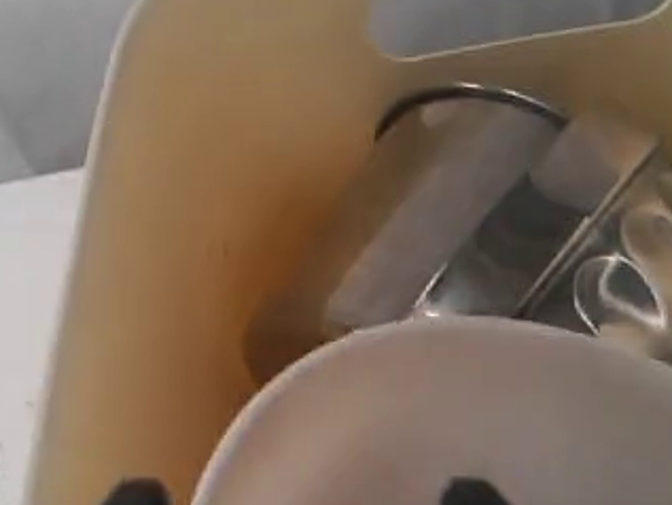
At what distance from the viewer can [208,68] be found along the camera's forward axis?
245mm

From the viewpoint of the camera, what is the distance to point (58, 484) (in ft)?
0.51

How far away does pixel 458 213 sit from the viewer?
232mm

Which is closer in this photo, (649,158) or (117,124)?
(117,124)

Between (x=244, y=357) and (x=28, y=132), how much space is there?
26.4 centimetres

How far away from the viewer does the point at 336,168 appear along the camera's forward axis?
29.4cm

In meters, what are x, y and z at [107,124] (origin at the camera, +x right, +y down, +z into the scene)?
(-0.044, -0.025, 0.198)

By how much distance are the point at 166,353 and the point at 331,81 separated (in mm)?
105

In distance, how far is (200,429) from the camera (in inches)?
8.30

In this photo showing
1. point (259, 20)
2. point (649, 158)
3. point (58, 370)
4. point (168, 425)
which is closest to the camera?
point (58, 370)

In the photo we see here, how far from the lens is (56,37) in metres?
0.43

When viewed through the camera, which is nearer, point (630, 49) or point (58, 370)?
point (58, 370)

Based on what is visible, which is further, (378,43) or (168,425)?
(378,43)

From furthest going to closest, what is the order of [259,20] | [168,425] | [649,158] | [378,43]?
[378,43] → [259,20] → [649,158] → [168,425]

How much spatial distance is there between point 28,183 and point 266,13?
0.19 m

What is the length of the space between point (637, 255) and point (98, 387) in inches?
4.52

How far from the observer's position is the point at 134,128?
210mm

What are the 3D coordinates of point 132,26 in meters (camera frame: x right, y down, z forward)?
(-0.043, -0.047, 0.218)

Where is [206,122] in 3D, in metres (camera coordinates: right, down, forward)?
(-0.031, -0.031, 0.245)

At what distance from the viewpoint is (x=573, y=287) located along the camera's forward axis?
219 millimetres

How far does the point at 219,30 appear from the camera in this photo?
24.7 centimetres

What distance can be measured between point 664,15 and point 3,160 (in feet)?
1.03

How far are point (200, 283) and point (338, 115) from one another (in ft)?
0.26
